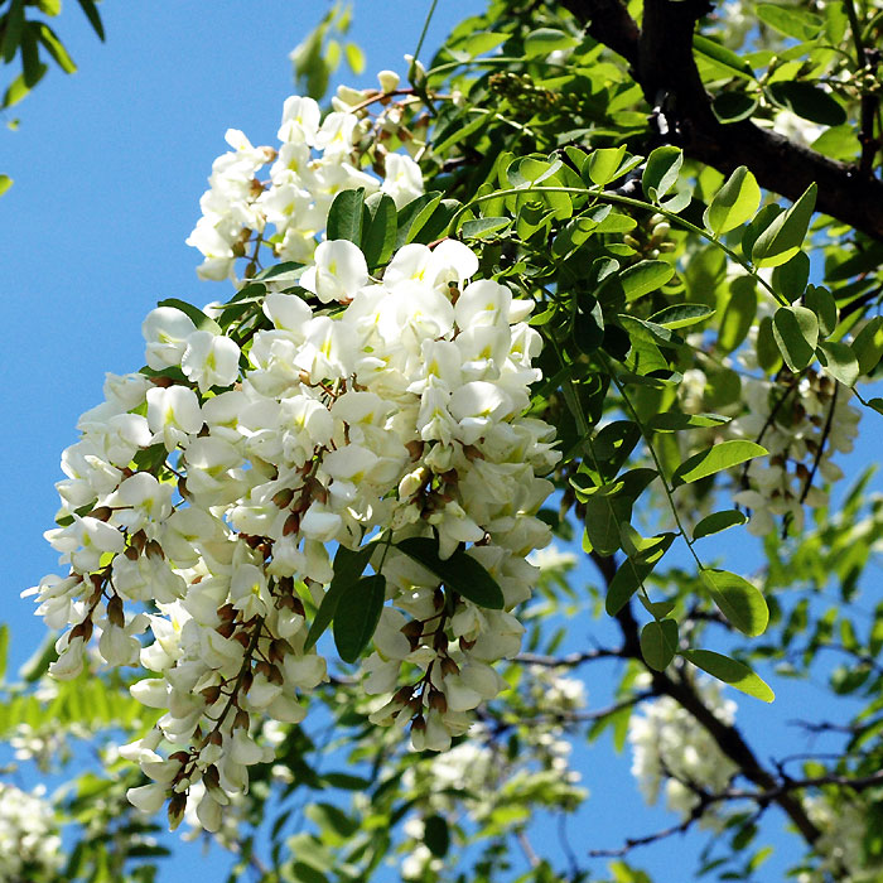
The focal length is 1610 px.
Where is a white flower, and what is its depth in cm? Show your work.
Position in the image: (336, 271)
Opposite edges: (315, 294), (358, 247)
Apparent size = sqrt((358 - 315)**2 + (294 - 247)**2) = 64 px
Real size ~ 1.9 cm
Distance from the camera = focal length * real size / apparent size = 1610 * 1.9 / 64 = 47.8 cm
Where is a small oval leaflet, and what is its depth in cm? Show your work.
Position in the image: (456, 572)
Opposite edges: (401, 540), (505, 603)
Apparent size = sqrt((505 - 401)**2 + (603 - 540)**2) = 122 px
Real size ~ 3.5 cm
Distance from the camera = focal length * real size / apparent size = 1610 * 3.5 / 122 = 46.2 cm
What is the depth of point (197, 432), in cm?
46.9
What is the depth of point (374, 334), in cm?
46.2
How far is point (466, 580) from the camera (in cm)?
46.4
